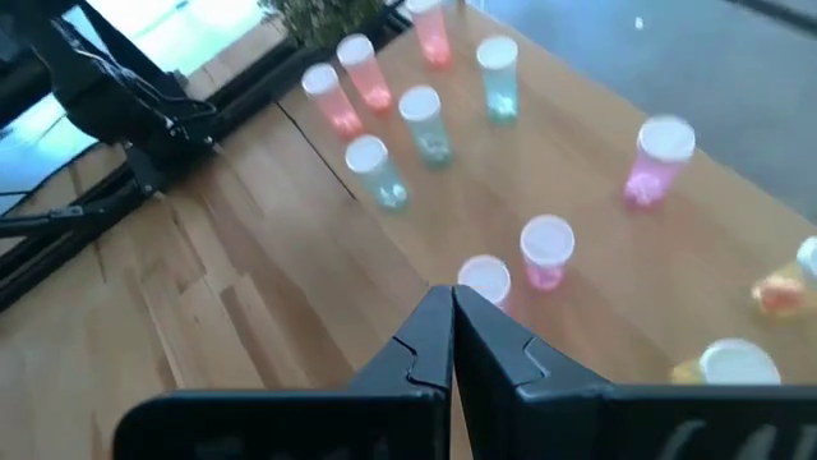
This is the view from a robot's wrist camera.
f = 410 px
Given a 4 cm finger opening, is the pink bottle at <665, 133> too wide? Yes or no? no
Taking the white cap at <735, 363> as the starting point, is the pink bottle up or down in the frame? up
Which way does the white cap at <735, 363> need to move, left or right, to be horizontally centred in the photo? left
